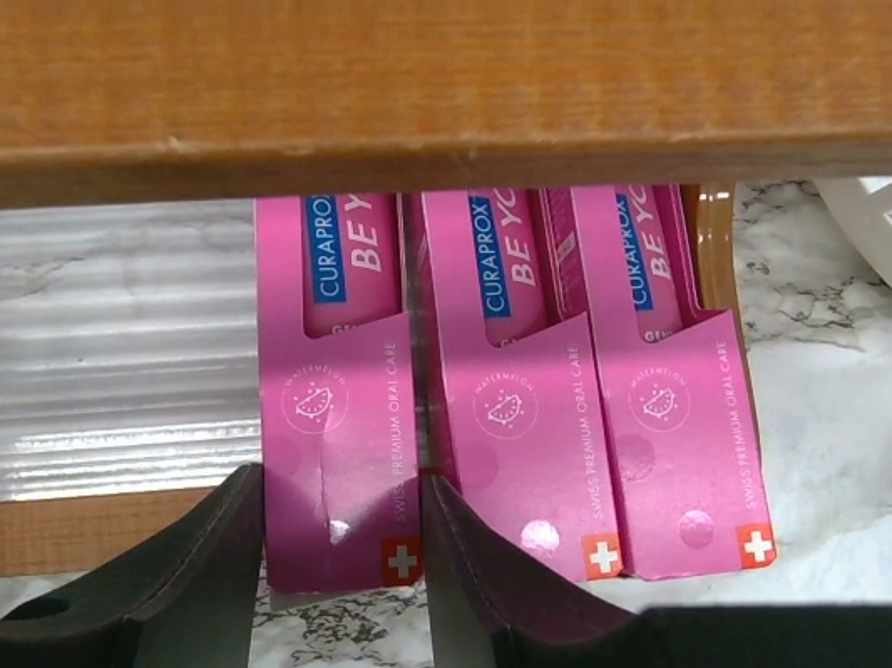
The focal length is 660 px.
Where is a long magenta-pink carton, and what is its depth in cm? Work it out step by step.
Location: (335, 392)
Edges: (262, 397), (412, 391)
Size in the image = √((412 − 262)² + (397 − 391)²) = 150 px
True size ≈ 3.1 cm
Distance = focal length × true size ÷ size in the image = 660 × 3.1 ÷ 150 = 13.6 cm
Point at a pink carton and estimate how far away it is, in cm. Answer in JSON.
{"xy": [693, 511], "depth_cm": 15.2}
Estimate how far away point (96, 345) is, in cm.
20.0
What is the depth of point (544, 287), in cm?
16.5
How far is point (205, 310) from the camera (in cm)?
20.4
